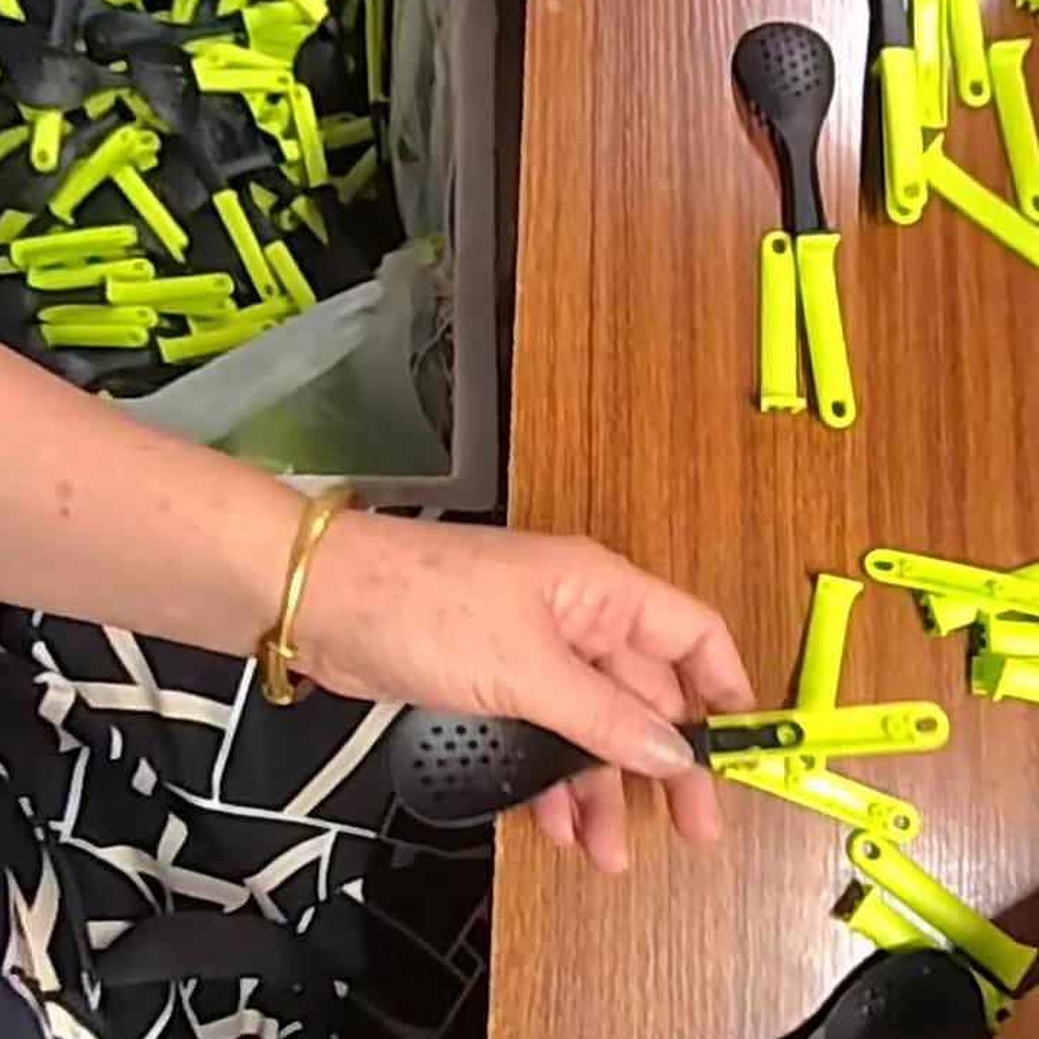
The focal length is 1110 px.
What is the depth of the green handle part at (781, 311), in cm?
44.3
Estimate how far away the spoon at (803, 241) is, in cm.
44.8
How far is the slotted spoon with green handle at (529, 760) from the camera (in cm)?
36.1
